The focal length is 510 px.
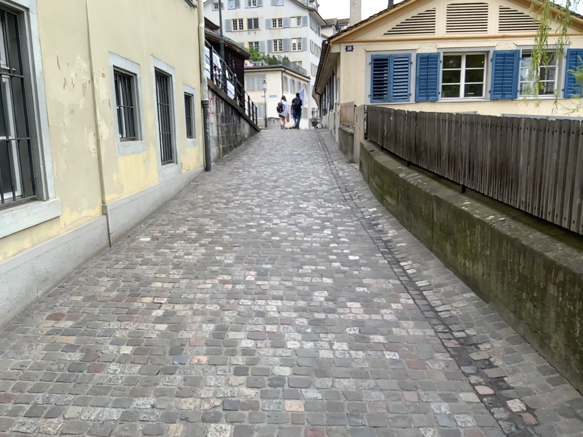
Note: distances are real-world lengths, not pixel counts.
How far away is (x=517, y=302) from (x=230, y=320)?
1785mm

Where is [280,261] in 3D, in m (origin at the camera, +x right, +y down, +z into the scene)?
(-0.10, 0.38, 4.53)

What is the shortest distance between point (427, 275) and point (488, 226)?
0.84 m

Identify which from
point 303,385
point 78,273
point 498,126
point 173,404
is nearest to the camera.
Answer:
point 173,404

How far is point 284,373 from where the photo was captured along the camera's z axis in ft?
8.92

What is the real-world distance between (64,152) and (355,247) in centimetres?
274

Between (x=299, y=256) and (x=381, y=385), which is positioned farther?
(x=299, y=256)

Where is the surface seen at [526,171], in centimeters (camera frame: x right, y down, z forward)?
(145, -29, 317)

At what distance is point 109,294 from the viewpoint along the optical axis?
369 centimetres

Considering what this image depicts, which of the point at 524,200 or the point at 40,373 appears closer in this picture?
the point at 40,373

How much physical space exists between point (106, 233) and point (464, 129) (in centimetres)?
334

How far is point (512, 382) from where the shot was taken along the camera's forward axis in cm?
262

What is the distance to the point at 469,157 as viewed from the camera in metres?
4.02

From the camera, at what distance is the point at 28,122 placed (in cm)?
379

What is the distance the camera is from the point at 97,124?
4.91m

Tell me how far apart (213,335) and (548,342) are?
1893mm

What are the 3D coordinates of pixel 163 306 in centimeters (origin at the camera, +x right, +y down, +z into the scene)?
(-88, 61, 352)

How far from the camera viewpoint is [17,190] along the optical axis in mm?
3644

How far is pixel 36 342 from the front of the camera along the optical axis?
2.96 metres

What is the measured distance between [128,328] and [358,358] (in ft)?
4.72

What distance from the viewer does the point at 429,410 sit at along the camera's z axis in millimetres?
2424

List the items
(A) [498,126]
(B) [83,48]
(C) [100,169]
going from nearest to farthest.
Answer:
(A) [498,126], (B) [83,48], (C) [100,169]

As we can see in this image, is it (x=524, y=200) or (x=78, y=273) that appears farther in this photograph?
(x=78, y=273)
